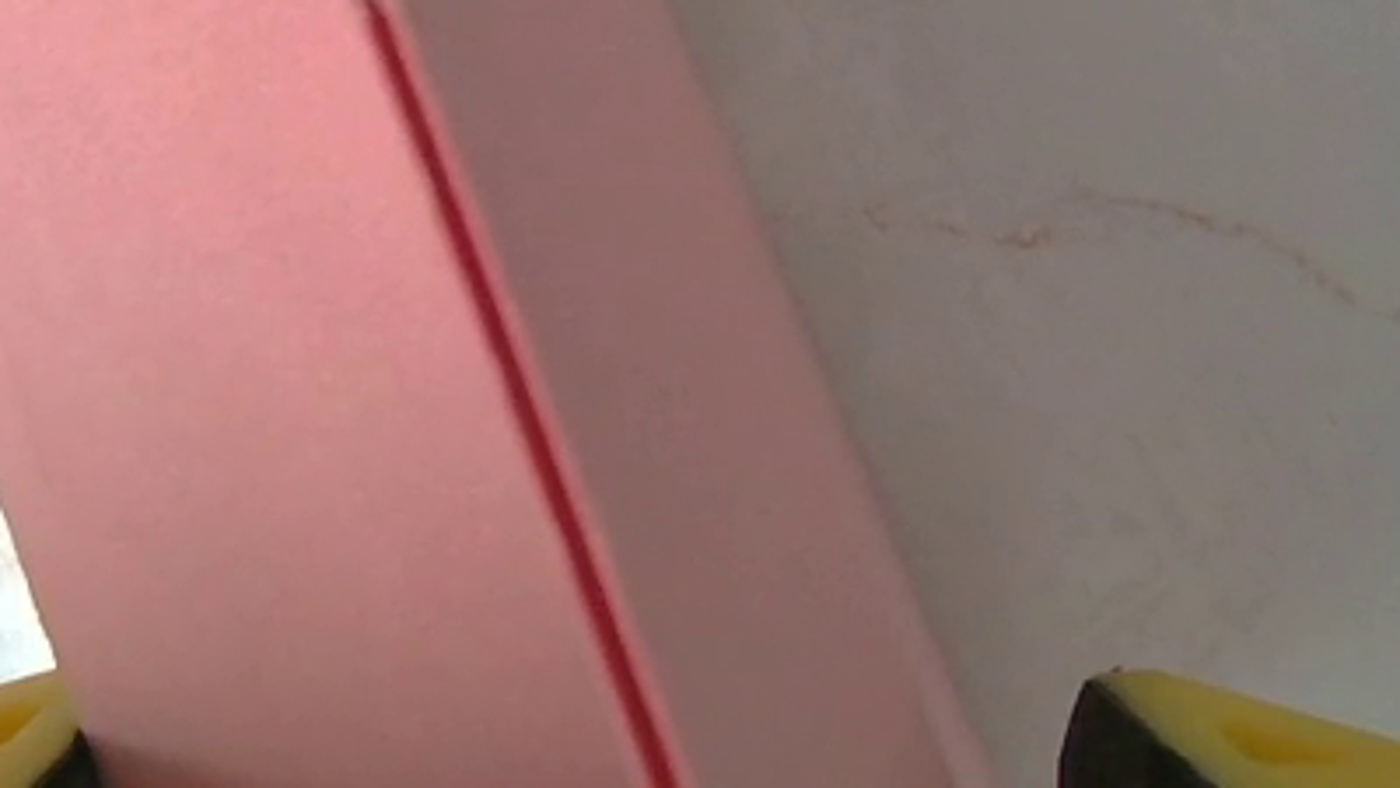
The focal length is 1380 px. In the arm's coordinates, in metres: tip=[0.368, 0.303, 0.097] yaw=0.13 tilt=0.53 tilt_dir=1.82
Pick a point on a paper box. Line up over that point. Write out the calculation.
Paper box: pixel (306, 281)
Where the gripper would land: (629, 733)
Error right in the picture ≈ -0.013 m
Error up in the picture ≈ 0.030 m
Picture right, in the arm's axes = (cos(yaw), sin(yaw)) = (cos(0.13), sin(0.13)) = (0.992, 0.130)
Picture up, in the arm's axes = (-sin(yaw), cos(yaw)) = (-0.130, 0.992)
Move = error right · picture right + error up · picture up = -0.013 · (0.992, 0.130) + 0.030 · (-0.130, 0.992) = (-0.017, 0.028) m
Target = tip + move = (0.368, 0.303) + (-0.017, 0.028) = (0.351, 0.331) m
Distance to move = √((-0.017)² + 0.028²) = 0.033 m
Already lined up (within 0.02 m)? 0.033 ≥ 0.02, so no
